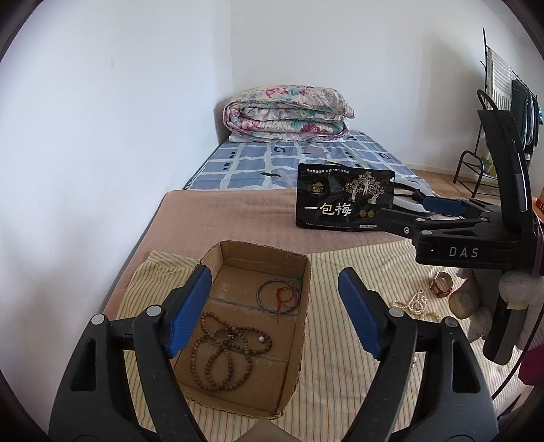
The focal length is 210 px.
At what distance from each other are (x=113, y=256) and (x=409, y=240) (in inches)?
27.19

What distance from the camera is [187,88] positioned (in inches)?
25.99

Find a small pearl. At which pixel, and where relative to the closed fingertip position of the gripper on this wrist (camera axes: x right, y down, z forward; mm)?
(261, 339), offset (-16, 147, 138)

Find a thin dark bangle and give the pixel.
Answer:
(273, 295)

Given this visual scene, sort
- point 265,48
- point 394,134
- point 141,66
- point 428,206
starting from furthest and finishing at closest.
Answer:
point 394,134 → point 265,48 → point 141,66 → point 428,206

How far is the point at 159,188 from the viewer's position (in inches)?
22.17

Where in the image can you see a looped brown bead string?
[226,353]

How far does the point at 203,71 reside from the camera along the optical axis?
2.565 feet

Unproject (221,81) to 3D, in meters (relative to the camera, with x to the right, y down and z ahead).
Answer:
(-0.315, -0.810, 1.068)

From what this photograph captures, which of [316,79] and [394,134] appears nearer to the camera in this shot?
[316,79]

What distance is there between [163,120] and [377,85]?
1.594 m

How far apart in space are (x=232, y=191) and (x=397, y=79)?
5.511 feet

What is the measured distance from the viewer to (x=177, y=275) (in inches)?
14.31

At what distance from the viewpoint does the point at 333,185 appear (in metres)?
0.455

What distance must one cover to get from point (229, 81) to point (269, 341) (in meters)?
1.513

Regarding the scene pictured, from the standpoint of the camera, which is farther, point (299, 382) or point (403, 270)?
point (403, 270)

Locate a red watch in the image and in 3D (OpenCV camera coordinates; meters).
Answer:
(442, 285), at (0.359, 0.149, 0.318)

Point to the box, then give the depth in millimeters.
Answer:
(304, 306), 272 millimeters

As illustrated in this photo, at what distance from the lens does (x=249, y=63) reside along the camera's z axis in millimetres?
1258

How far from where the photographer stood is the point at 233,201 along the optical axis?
590 mm

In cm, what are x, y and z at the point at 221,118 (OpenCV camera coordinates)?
(-31.6, -58.7, 116.2)

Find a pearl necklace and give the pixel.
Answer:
[413, 302]

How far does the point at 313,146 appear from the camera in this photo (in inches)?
42.12
